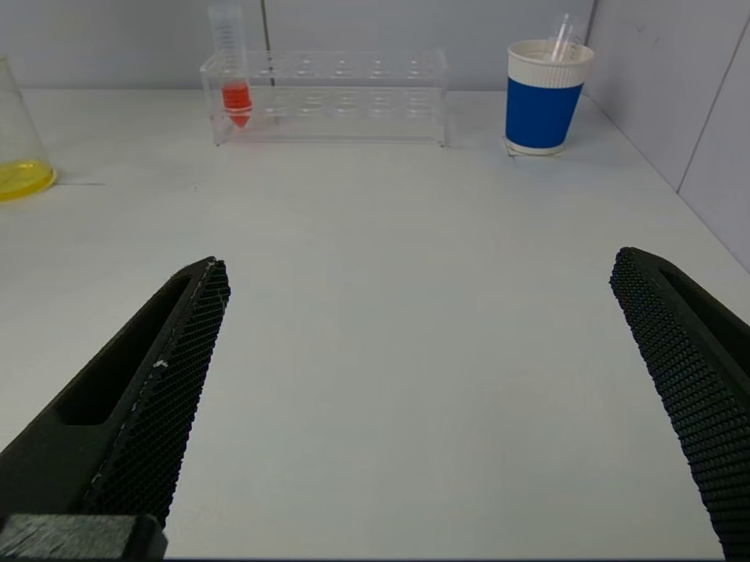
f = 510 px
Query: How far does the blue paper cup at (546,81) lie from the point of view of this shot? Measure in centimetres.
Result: ~45.1 centimetres
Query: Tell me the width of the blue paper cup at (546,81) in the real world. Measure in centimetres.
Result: ~6.3 centimetres
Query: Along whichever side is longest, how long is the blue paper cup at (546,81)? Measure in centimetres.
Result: ~10.9 centimetres
